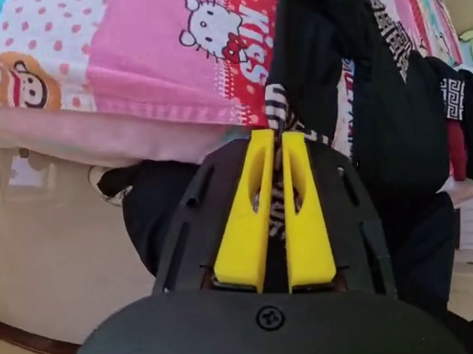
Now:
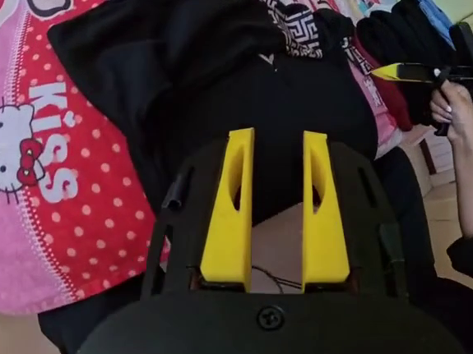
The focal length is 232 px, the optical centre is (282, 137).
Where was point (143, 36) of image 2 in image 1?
[321, 16]
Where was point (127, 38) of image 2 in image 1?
[312, 11]
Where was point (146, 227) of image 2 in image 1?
hidden
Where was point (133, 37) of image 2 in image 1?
[316, 13]
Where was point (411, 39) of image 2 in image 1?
out of view
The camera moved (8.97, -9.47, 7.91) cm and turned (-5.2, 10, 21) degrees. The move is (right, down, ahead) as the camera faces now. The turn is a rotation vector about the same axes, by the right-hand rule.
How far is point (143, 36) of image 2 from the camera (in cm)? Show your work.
In image 1: (321, 16)
Lens distortion: too large to triangulate
Depth: about 22.2 cm
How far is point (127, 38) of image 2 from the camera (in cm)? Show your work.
In image 1: (312, 11)
Lens distortion: too large to triangulate
Depth: about 21.0 cm
